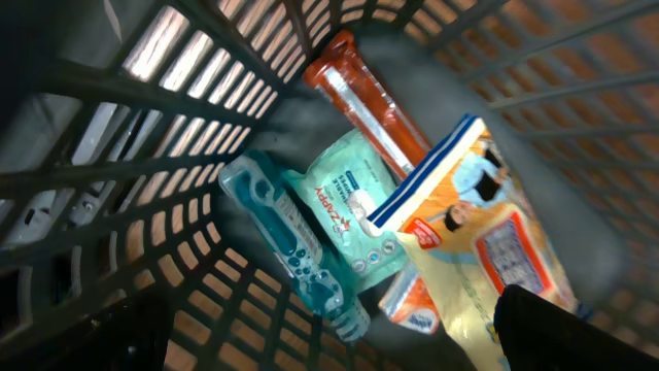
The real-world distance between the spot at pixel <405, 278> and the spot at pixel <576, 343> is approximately 23 cm.
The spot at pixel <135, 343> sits 8 cm from the camera.
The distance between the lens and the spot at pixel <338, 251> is 28 cm.
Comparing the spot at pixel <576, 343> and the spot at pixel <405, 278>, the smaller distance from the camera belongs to the spot at pixel <576, 343>.
